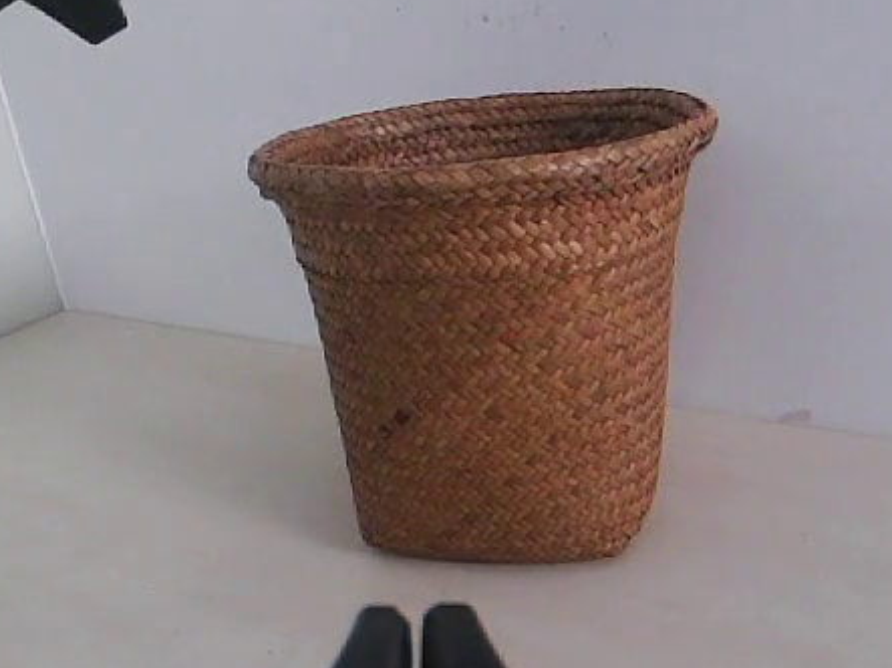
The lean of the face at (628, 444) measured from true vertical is 0°.
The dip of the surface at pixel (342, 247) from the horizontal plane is 79°.
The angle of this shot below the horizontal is 21°.
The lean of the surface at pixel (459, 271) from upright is 15°.
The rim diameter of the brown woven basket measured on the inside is 26.3 cm.
